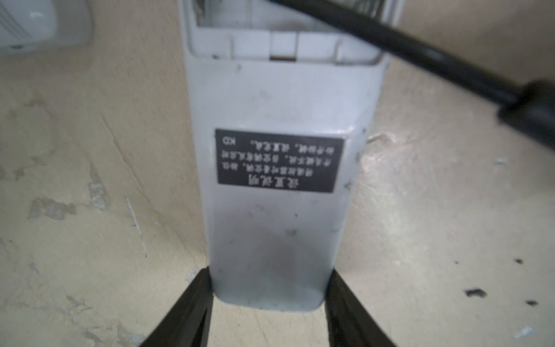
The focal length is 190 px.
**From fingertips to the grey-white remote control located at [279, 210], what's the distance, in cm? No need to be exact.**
around 5 cm

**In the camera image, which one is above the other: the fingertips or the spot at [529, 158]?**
the spot at [529, 158]

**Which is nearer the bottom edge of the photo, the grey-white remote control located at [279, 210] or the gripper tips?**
the gripper tips

